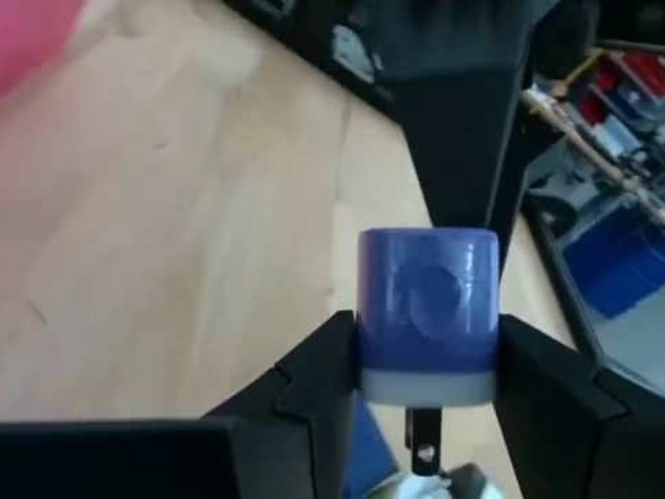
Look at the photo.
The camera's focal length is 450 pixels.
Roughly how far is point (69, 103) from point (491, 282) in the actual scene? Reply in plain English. They're about 26.1 centimetres apart.
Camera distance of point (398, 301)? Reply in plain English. 8.5 centimetres, roughly.
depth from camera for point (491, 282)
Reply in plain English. Depth: 8.6 centimetres.
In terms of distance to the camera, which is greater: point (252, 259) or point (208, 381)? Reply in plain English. Point (252, 259) sits farther back.
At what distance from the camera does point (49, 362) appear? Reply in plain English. It's about 17.4 centimetres away.
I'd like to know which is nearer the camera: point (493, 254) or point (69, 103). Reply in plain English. The closer one is point (493, 254).
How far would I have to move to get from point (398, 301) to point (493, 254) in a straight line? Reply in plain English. It's about 2.2 centimetres.
